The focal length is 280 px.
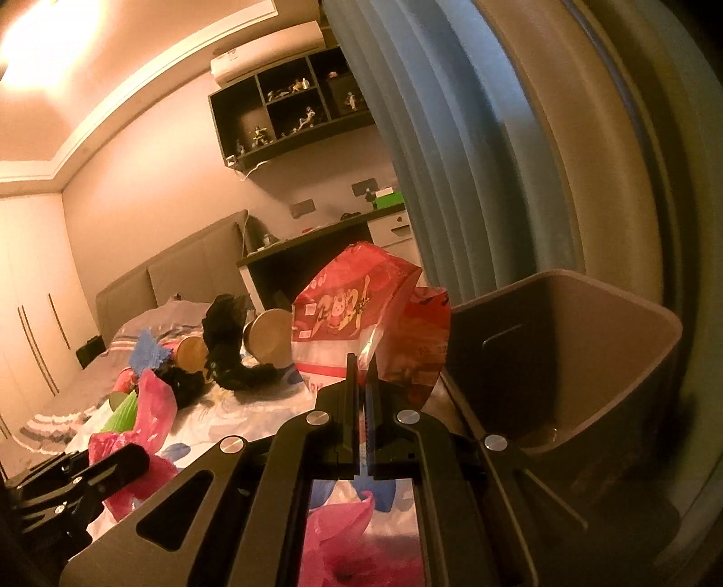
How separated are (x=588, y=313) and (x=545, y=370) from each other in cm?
12.2

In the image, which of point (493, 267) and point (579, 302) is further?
point (493, 267)

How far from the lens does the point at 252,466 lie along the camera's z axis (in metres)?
0.064

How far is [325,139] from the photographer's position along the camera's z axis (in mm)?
1739

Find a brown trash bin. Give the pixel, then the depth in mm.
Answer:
[564, 357], 325 mm

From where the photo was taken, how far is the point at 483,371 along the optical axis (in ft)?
1.118

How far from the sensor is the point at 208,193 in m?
1.765

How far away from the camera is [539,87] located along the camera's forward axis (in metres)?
0.267

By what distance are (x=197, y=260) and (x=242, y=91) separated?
1245 millimetres

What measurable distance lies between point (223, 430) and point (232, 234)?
1705 millimetres

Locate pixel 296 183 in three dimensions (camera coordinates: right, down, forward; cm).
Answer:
(-44.8, -78.9, 182.2)

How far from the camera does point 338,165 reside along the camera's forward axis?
1806 mm

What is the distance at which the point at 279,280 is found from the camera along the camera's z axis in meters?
1.711

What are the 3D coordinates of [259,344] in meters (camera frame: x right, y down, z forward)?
(-0.115, 0.057, 0.302)

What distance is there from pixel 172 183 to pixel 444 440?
241.1 centimetres

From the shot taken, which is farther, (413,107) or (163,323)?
(163,323)

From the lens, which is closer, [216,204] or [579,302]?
[579,302]

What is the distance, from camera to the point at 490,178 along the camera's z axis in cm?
53.9
